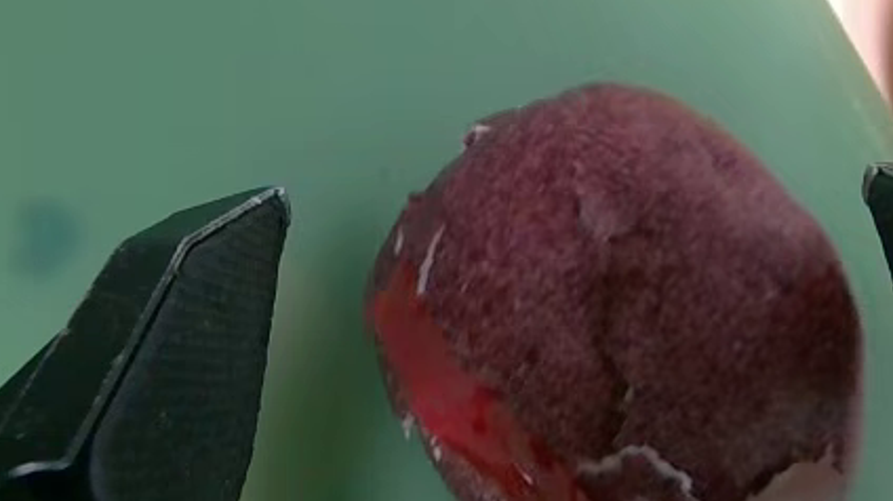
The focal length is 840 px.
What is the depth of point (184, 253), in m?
0.074
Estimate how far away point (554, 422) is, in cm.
8.7
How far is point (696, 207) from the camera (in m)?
0.099
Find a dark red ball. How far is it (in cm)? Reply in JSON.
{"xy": [620, 331], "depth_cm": 8.9}
